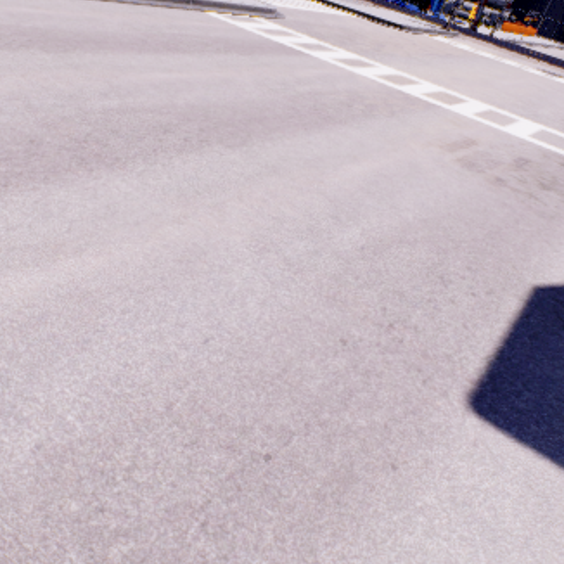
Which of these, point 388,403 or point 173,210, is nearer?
point 388,403

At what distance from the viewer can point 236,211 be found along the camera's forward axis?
5375 millimetres

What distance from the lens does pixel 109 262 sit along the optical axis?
4084 millimetres

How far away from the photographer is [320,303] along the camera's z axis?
4.43 meters

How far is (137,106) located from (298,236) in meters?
3.41

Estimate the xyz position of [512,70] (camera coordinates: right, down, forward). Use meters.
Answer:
(11.22, -10.44, 26.81)

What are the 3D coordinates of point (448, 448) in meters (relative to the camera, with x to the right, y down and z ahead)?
(1.00, 1.00, 3.48)

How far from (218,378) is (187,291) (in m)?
0.88

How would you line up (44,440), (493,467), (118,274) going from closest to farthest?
(44,440), (493,467), (118,274)

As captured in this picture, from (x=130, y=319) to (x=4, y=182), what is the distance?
6.64 ft

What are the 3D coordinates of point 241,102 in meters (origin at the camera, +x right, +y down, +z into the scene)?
(-0.67, -2.91, 8.72)

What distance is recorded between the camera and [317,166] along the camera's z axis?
7.14 metres

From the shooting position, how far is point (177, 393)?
10.5ft

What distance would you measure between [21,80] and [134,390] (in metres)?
5.50

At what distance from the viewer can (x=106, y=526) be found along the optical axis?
8.07ft

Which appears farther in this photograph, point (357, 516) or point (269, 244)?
point (269, 244)

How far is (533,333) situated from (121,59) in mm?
7589

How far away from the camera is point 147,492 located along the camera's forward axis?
2.65m

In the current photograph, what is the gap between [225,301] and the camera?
408 cm

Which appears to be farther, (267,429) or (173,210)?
(173,210)

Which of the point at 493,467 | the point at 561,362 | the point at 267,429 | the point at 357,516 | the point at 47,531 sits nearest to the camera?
the point at 47,531

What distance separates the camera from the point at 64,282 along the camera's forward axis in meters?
3.73

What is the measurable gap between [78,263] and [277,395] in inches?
68.6
